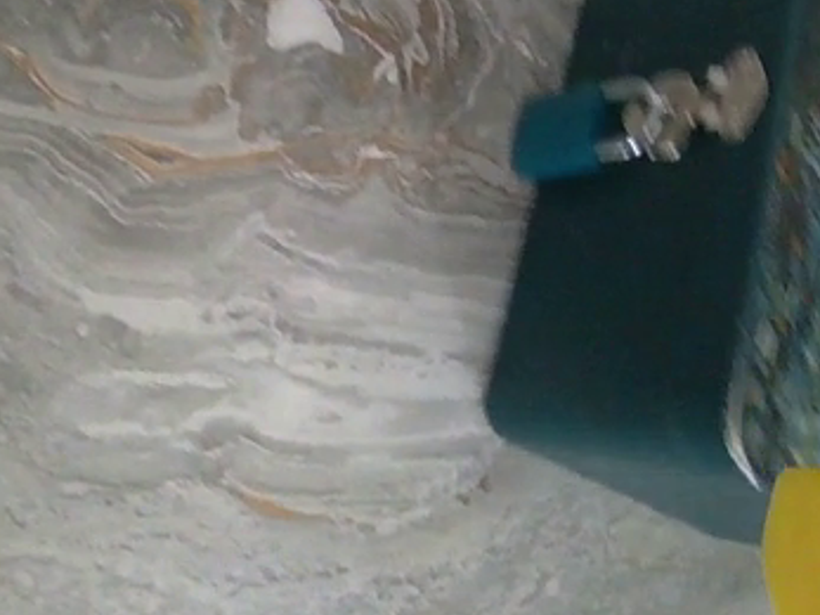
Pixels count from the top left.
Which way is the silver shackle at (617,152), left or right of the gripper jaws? right
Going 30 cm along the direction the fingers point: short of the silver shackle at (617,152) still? no
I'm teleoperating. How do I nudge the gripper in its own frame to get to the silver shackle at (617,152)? right by 6.1 cm, down by 2.4 cm, forward by 14.4 cm
